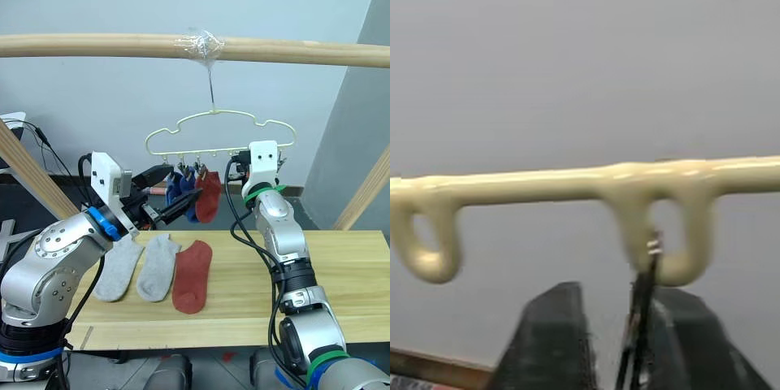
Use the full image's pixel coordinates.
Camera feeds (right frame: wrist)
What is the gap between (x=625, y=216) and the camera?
0.10m

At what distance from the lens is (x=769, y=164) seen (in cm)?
10.1

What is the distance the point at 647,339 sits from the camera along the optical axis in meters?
0.09

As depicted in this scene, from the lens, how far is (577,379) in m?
0.07

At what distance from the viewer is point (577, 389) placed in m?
0.07

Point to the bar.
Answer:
(524, 189)

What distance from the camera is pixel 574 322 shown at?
0.08 m

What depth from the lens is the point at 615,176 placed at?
0.10m
